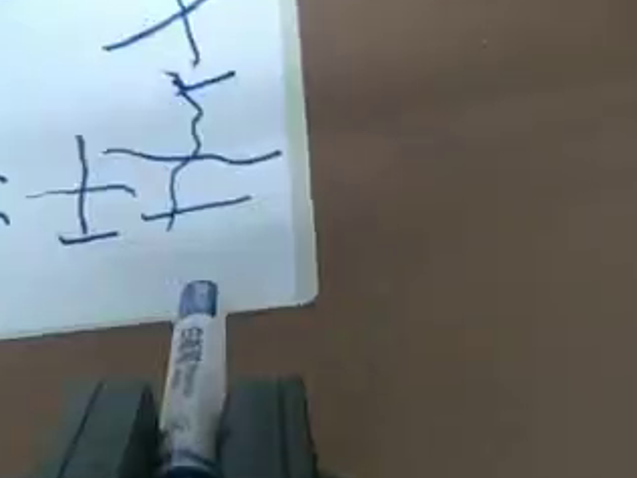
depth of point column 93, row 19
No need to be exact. Approximately 34 cm.
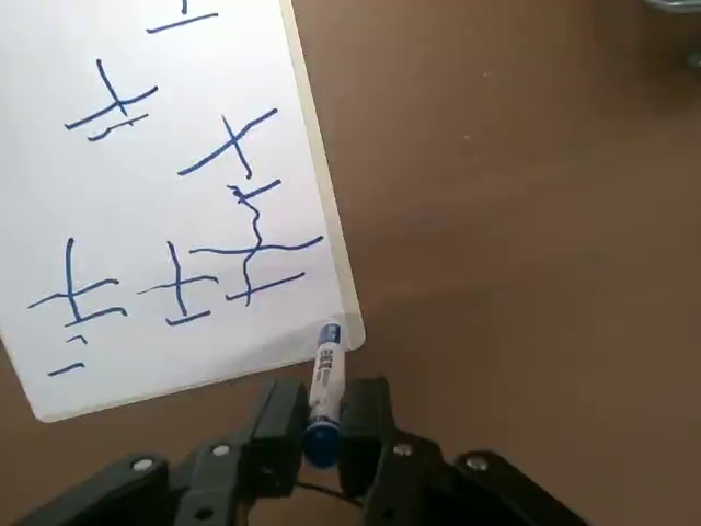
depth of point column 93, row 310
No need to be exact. Approximately 27 cm.
